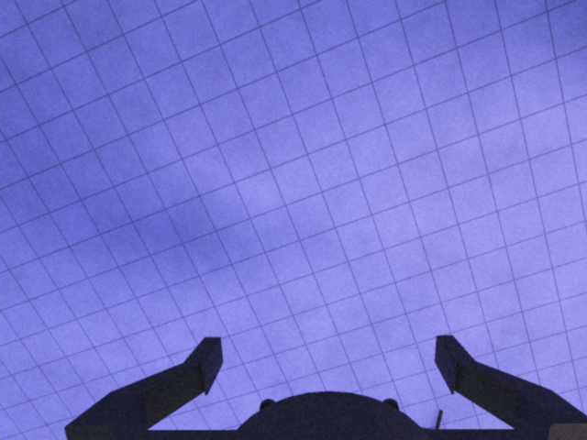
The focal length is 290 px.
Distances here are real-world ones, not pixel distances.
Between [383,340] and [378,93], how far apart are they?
205 millimetres

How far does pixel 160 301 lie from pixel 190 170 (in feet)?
0.394

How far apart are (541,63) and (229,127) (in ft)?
0.747

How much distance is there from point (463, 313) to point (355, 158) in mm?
162

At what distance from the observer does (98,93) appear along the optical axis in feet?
0.769

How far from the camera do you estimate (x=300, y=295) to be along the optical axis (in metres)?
0.252

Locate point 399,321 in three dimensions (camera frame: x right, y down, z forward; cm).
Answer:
(9.3, 8.9, 24.6)

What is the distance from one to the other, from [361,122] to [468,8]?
0.332ft

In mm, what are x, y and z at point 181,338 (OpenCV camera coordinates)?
(-100, 108, 277)

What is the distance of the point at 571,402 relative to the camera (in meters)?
0.243

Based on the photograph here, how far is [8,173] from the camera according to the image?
259 mm

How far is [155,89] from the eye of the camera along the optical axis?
0.748 ft

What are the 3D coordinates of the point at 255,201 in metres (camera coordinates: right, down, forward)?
(-0.029, -0.015, 0.238)

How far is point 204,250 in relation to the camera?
0.832 ft

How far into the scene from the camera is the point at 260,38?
210 millimetres

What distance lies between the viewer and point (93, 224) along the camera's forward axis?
26.1 cm

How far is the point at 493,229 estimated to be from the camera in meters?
0.217
